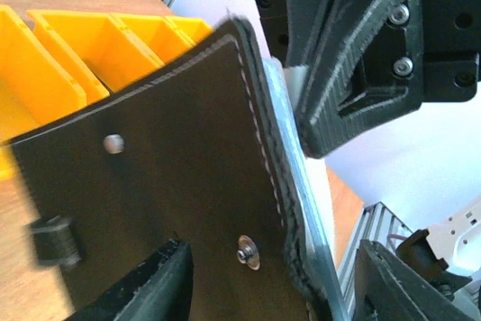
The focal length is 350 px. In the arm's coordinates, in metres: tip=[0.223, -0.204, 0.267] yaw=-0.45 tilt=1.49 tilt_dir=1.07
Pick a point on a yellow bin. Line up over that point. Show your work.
Yellow bin: pixel (31, 92)
Spot straight below the gripper: (273, 259)
Error right in the image: about -0.173 m
Error up in the image: about 0.284 m
Image right, in the arm's axes = (cos(yaw), sin(yaw)) = (cos(-0.45), sin(-0.45)) = (0.900, -0.435)
Image up, in the arm's axes = (-sin(yaw), cos(yaw)) = (0.435, 0.900)
Move = error right * image right + error up * image up = -0.173 * (0.900, -0.435) + 0.284 * (0.435, 0.900) = (-0.032, 0.331) m
Target = tip + move = (0.223, -0.204) + (-0.032, 0.331) = (0.191, 0.127) m
Length of the move = sqrt((-0.032)^2 + 0.331^2) = 0.333 m
Lined up already (within 0.02 m)? 0.333 >= 0.02, so no
